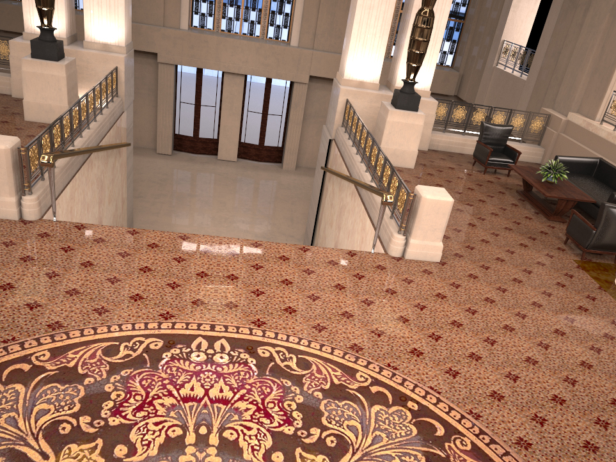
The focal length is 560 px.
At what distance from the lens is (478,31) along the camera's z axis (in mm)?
17359

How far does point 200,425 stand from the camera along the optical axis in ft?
12.6

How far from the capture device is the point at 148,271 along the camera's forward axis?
5.64m

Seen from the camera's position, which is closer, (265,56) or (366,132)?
(366,132)

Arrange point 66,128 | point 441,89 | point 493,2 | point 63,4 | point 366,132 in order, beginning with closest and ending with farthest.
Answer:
point 66,128, point 366,132, point 63,4, point 493,2, point 441,89

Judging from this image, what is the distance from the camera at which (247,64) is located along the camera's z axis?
1710 centimetres

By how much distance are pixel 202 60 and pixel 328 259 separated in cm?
1210

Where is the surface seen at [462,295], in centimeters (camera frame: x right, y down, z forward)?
(171, 71, 623)

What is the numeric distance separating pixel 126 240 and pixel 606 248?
6135 millimetres

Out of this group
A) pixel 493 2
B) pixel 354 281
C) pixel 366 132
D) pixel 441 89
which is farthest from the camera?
pixel 441 89

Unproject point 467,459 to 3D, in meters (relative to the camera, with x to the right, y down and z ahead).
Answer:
(1.16, 1.65, 3.94)

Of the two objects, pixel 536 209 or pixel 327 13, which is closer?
pixel 536 209

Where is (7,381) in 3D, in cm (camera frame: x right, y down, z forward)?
(-216, 108, 395)

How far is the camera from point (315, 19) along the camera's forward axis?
56.2 feet

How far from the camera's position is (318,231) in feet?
38.9

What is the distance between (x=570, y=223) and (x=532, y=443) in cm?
459

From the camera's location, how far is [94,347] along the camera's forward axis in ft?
14.6

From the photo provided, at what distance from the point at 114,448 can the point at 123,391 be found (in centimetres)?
55

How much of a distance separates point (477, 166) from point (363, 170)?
333cm

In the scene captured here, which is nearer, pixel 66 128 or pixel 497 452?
pixel 497 452

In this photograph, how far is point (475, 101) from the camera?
17.0m

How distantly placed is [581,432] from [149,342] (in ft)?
11.8

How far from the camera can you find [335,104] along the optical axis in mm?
11336
